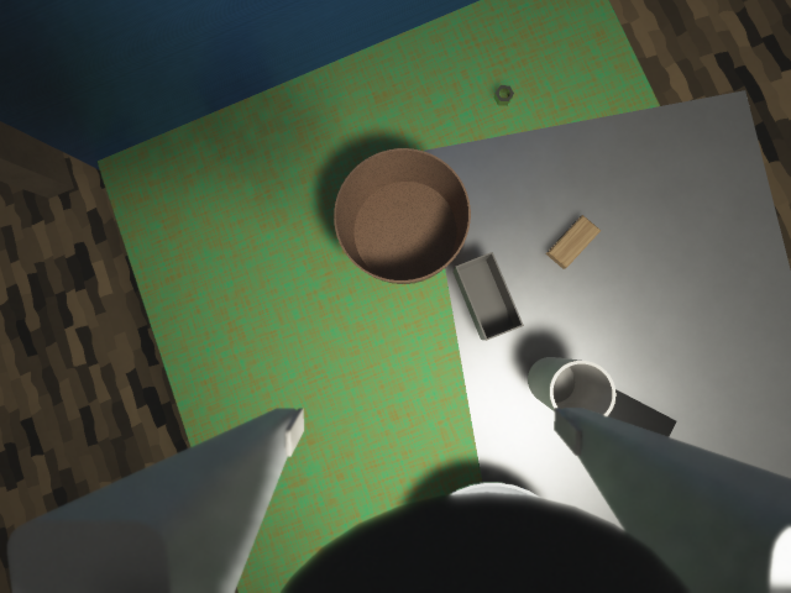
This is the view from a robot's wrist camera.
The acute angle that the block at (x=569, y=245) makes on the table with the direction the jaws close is 47°.
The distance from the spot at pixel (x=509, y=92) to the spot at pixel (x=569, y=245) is 19.4 cm.
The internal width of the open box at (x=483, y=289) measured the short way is 3.9 cm.
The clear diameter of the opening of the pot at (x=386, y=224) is 13.4 cm.
